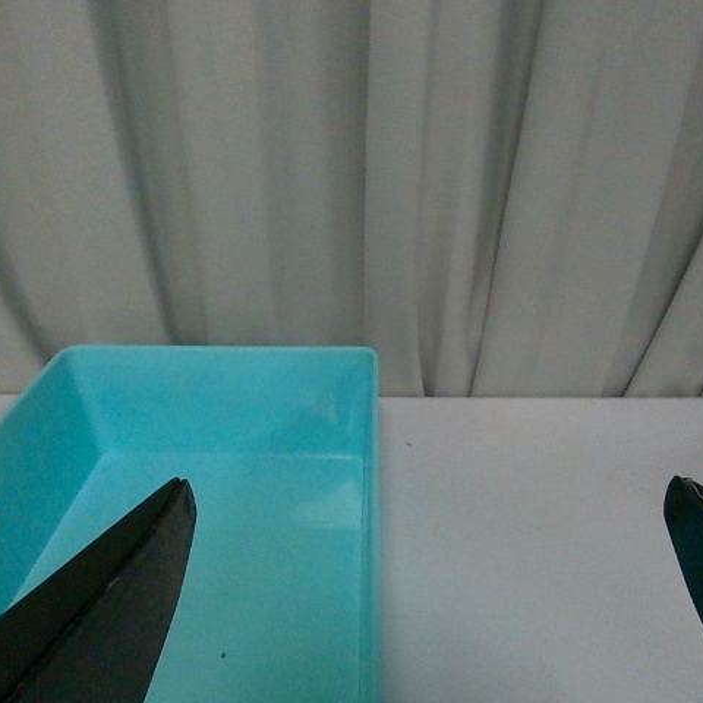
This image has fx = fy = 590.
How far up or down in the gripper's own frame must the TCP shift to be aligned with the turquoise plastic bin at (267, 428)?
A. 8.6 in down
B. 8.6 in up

A. 8.6 in down

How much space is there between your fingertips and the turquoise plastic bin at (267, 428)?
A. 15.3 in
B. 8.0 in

A. 15.3 in

